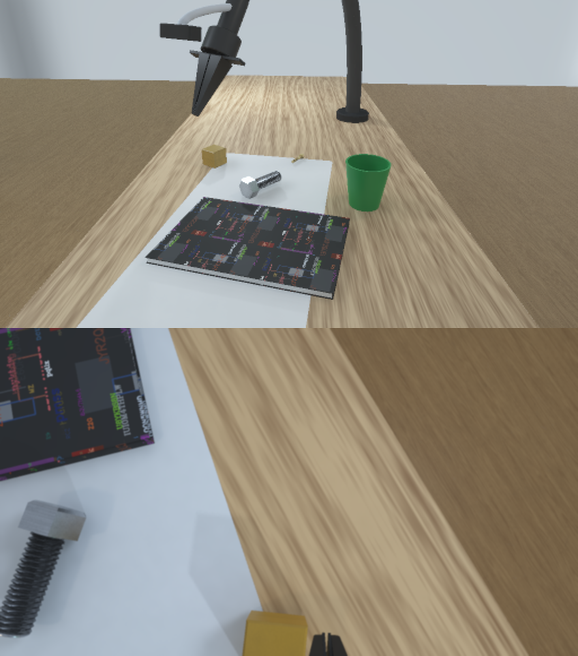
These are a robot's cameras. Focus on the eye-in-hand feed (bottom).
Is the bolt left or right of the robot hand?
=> Looks like left.
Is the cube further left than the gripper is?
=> yes
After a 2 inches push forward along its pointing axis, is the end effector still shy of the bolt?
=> yes
